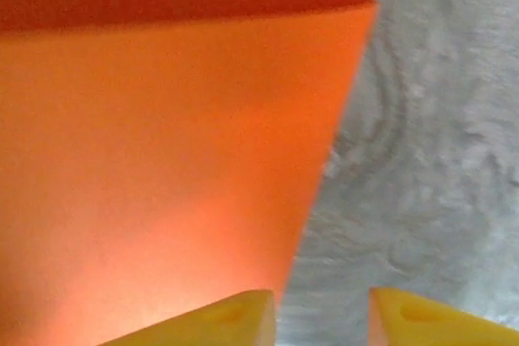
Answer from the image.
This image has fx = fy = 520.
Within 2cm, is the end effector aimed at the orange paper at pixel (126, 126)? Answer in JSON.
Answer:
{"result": false}
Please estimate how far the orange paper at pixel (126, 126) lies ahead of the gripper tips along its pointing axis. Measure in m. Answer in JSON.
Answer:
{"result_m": 0.020}
